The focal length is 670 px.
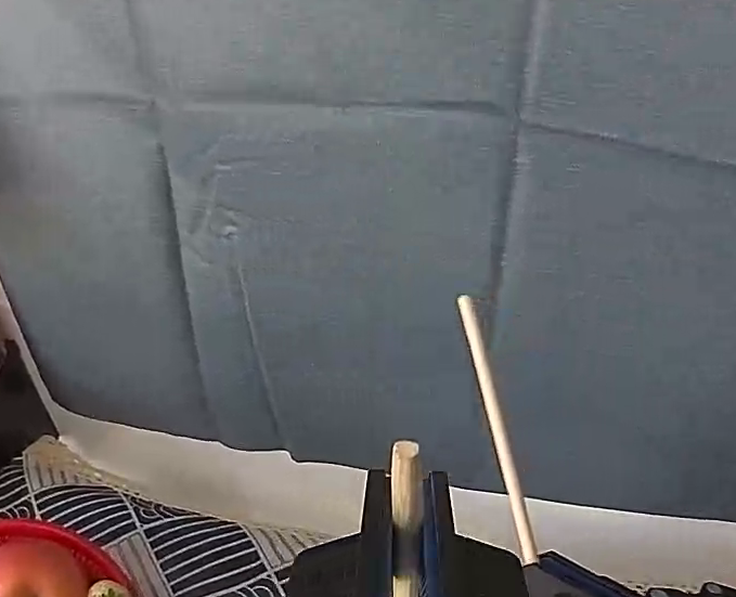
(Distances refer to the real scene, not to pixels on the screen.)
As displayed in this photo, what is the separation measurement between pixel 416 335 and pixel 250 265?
109mm

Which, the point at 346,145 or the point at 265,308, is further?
the point at 265,308

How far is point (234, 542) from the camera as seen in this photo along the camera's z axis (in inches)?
18.38

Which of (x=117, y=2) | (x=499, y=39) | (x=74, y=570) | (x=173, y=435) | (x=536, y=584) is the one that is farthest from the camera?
(x=173, y=435)

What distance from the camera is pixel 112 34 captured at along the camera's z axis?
1.054ft

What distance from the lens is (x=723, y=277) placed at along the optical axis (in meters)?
0.327

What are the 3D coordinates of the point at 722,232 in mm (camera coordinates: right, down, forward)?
(182, -36, 310)

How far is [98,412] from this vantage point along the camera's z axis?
555 mm

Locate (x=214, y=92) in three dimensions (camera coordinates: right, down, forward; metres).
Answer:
(-0.081, -0.108, 0.332)

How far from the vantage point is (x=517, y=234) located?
1.124 feet

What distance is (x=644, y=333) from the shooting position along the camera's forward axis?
0.363 meters

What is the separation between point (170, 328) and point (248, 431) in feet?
0.362

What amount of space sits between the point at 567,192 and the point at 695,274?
8.7 cm

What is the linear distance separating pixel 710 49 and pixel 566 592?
236 millimetres

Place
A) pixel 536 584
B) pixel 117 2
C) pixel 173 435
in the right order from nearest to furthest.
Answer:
pixel 536 584
pixel 117 2
pixel 173 435

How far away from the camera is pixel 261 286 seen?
411 mm

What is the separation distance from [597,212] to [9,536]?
41.8 centimetres

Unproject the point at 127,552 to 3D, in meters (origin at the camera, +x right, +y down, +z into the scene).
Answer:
(-0.182, 0.187, 0.453)

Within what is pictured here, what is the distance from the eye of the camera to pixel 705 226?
12.24 inches

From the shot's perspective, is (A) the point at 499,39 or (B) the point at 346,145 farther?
(B) the point at 346,145

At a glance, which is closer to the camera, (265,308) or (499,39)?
(499,39)

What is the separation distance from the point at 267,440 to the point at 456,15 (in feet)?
1.172

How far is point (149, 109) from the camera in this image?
348 mm
